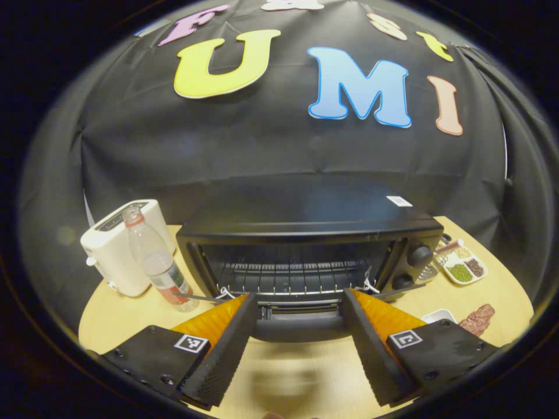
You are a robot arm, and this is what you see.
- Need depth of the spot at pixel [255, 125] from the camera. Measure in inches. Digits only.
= 17.9
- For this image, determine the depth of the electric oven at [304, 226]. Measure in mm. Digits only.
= 200
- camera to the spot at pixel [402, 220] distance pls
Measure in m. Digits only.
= 0.196
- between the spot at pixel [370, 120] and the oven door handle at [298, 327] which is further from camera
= spot at pixel [370, 120]
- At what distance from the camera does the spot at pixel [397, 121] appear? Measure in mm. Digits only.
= 430
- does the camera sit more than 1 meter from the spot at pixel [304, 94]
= Nope
